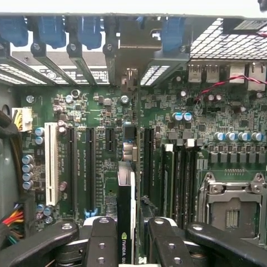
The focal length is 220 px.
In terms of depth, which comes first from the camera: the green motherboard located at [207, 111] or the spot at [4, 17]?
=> The spot at [4, 17]
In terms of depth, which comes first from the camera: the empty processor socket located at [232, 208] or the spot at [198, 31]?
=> The spot at [198, 31]
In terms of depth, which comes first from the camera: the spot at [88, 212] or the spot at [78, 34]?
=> The spot at [78, 34]
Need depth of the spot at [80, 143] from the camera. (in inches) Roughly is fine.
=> 9 inches
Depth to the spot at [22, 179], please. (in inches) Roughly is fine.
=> 9 inches
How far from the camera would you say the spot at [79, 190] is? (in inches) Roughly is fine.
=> 9 inches
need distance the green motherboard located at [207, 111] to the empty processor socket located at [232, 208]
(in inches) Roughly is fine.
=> 4 inches
